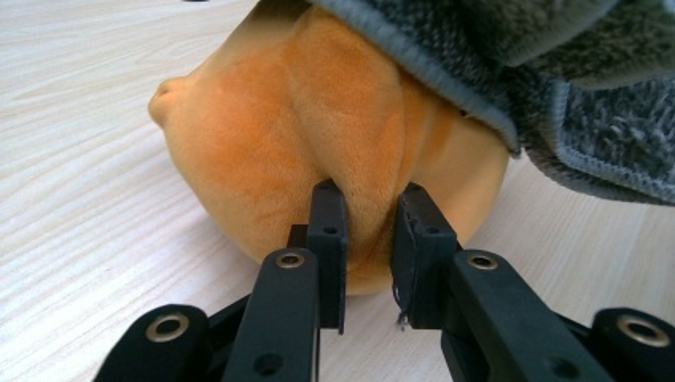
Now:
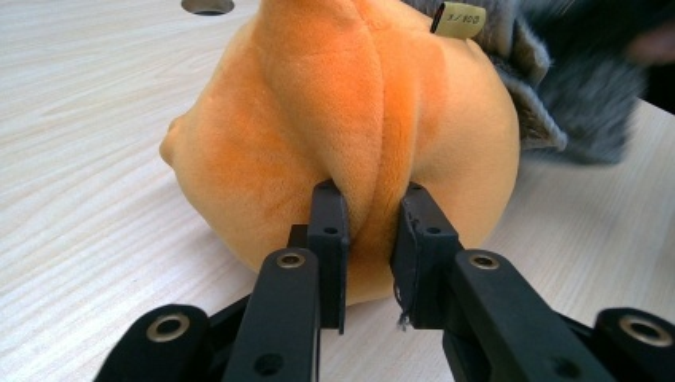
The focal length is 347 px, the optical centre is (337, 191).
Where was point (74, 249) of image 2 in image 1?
[45, 236]
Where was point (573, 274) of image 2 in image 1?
[551, 266]
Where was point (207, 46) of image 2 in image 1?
[190, 33]
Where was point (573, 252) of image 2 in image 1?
[552, 244]
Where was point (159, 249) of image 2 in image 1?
[135, 237]
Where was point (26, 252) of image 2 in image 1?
out of view
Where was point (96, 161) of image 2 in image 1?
[71, 147]
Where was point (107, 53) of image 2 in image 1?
[85, 37]
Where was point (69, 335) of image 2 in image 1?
[38, 323]
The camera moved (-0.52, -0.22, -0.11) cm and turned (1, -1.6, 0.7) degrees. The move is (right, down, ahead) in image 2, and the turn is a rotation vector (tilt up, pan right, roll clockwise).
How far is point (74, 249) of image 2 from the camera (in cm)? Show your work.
Match in image 1: (45, 236)
Lens distortion: small
With the camera's turn undone = (45, 236) rotated by (-1, 1.6, -0.7) degrees = (61, 245)
Parallax in x = 61 - 74 = -13 px
Pixels from centre = 61 - 337 = -276 px
Depth = (focal length * move right - pixels from centre * move ahead) / parallax = (347 * (-0.52) - (-276) * (-0.11)) / (-13) = (-180.44 - 30.36) / (-13) = -210.8 / (-13) = 16.2 cm
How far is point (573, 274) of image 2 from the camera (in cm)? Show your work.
Match in image 1: (551, 266)
Lens distortion: small
With the camera's turn undone = (551, 266) rotated by (-1, 1.6, -0.7) degrees = (566, 271)
Parallax in x = 566 - 573 = -7 px, too small to triangulate
Depth ≈ 19.5 cm
